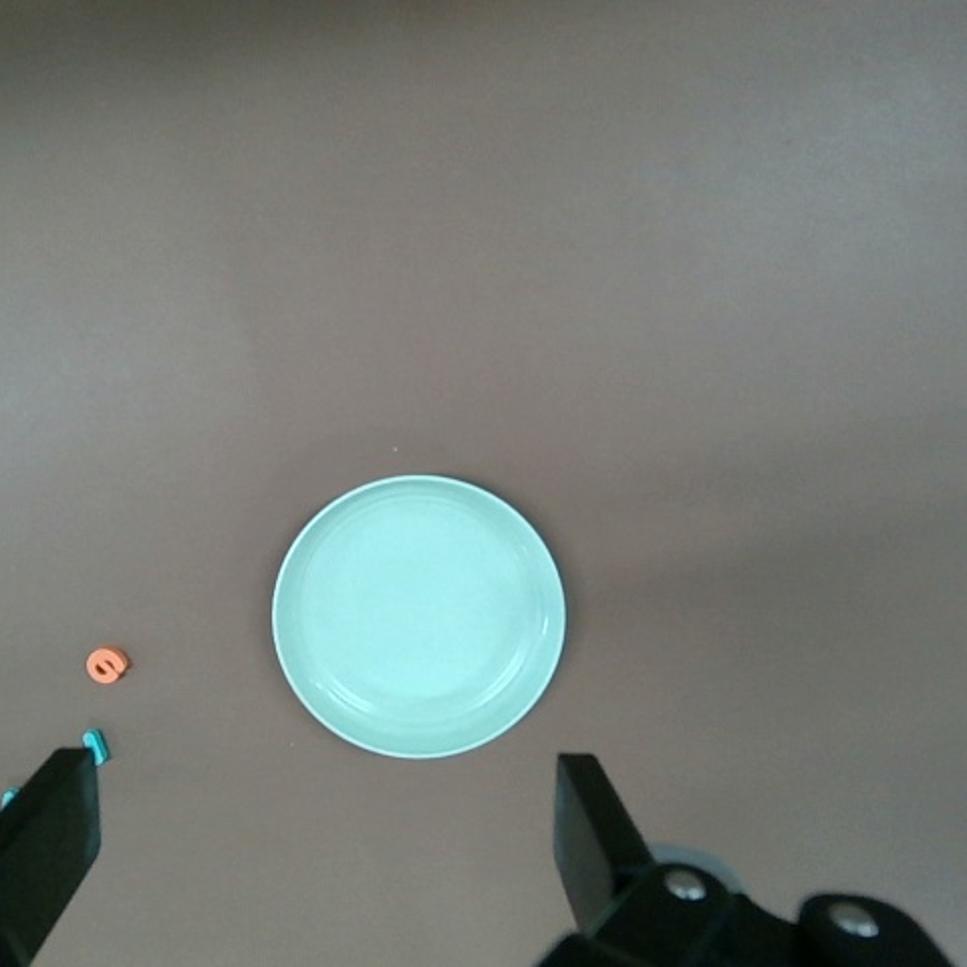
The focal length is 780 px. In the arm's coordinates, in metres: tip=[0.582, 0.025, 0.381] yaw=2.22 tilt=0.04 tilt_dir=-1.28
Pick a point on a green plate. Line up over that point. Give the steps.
Green plate: at (420, 615)
Spot straight below the gripper: (387, 517)
Gap right in the image ≈ 0.022 m
Gap up in the image ≈ -0.071 m
Image right, in the arm's axes = (cos(yaw), sin(yaw)) = (cos(2.22), sin(2.22)) = (-0.605, 0.797)
Image up, in the arm's axes = (-sin(yaw), cos(yaw)) = (-0.797, -0.605)
Move = gap right * image right + gap up * image up = 0.022 * (-0.605, 0.797) + (-0.071) * (-0.797, -0.605) = (0.043, 0.060) m
New position = tip + move = (0.582, 0.025) + (0.043, 0.060) = (0.625, 0.085) m
Distance to move = sqrt(0.043^2 + 0.060^2) = 0.074 m
Lined up to begin with (within 0.02 m)? 0.074 >= 0.02, so no
